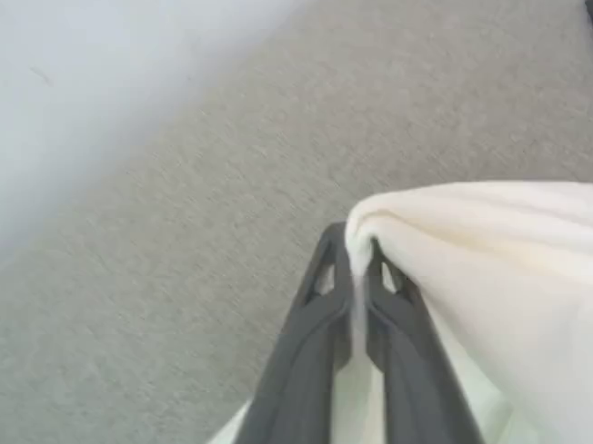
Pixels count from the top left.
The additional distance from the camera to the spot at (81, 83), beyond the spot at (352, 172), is 9 centimeters.
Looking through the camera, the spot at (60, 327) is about 27 centimeters away.
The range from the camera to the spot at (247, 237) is 27 centimeters.
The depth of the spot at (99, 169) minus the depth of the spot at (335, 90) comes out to 12 centimeters.
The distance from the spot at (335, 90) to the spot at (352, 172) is 7 centimeters.
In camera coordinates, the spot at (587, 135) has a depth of 24 centimeters.
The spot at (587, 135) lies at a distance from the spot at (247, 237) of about 21 centimeters.
